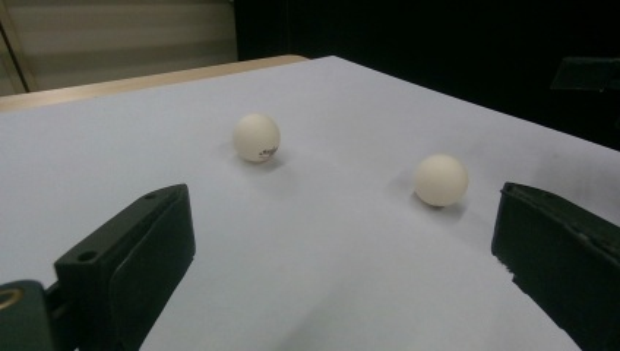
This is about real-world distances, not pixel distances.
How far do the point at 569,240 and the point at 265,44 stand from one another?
4.725 feet

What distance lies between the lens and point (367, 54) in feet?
3.40

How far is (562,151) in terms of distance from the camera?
368mm

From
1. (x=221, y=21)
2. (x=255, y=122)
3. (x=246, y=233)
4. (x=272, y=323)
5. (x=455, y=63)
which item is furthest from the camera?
(x=221, y=21)

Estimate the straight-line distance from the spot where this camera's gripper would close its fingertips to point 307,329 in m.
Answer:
0.08

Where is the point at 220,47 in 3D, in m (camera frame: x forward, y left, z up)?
(1.645, 0.469, 0.667)

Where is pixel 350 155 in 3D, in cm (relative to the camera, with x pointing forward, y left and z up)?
(30.0, -3.8, 1.9)

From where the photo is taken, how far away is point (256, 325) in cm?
15.6

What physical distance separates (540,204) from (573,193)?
294mm

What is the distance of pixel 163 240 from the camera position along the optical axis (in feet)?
0.23

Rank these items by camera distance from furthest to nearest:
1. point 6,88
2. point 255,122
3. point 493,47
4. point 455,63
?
point 6,88, point 455,63, point 493,47, point 255,122

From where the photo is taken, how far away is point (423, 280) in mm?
190

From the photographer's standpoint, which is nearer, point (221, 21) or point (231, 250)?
point (231, 250)

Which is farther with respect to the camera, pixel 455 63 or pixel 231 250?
pixel 455 63

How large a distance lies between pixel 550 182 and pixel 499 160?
49mm

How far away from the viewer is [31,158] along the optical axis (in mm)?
241

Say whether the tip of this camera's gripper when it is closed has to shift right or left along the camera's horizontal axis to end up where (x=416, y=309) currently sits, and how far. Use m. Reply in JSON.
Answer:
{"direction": "right", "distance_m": 0.048}

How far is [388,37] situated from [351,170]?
2.678 ft

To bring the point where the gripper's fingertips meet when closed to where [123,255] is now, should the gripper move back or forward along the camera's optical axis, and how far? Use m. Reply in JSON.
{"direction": "back", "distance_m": 0.056}

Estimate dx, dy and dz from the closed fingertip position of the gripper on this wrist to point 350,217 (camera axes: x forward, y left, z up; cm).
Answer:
(11.5, -1.9, -2.2)

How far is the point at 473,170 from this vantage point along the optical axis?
304mm

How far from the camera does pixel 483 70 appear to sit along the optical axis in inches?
30.37

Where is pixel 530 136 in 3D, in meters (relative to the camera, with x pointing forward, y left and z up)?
(0.392, -0.273, 0.049)

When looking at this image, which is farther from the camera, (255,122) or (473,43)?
(473,43)

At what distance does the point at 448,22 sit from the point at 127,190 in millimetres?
858

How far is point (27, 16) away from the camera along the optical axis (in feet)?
3.54
